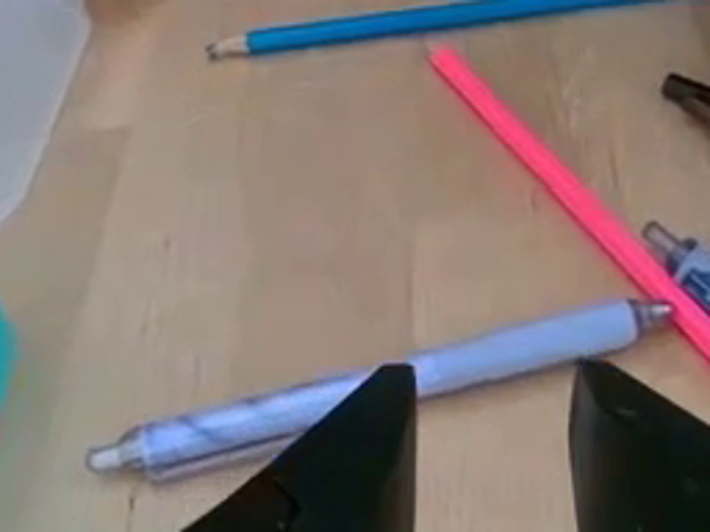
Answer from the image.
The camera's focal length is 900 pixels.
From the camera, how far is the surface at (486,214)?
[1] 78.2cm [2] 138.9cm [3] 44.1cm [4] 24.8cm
4

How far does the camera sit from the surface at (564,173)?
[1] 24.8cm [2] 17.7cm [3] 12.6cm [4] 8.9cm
1

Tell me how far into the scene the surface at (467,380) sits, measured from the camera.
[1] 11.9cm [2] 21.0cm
2

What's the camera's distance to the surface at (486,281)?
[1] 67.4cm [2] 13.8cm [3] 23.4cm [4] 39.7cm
3

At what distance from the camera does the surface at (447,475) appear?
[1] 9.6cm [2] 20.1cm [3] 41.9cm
2

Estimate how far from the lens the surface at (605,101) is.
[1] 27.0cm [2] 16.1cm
1

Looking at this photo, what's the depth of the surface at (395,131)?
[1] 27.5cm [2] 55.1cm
1

